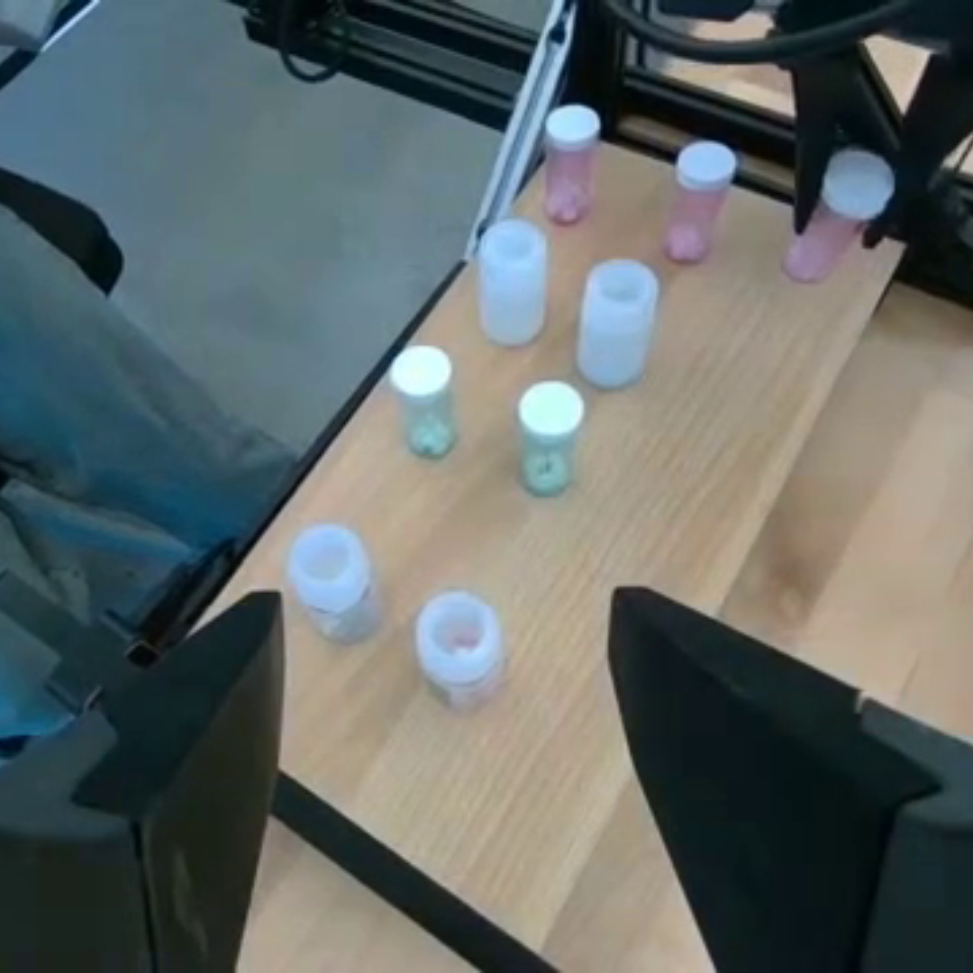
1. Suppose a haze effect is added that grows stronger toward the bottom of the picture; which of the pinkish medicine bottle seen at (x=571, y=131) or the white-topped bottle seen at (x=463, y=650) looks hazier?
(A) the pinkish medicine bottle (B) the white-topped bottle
B
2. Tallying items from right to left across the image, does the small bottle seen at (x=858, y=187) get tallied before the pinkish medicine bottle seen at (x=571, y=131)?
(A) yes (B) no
A
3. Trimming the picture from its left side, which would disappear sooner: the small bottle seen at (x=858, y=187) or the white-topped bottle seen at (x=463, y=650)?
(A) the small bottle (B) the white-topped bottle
B
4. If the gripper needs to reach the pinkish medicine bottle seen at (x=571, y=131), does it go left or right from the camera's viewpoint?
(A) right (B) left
A
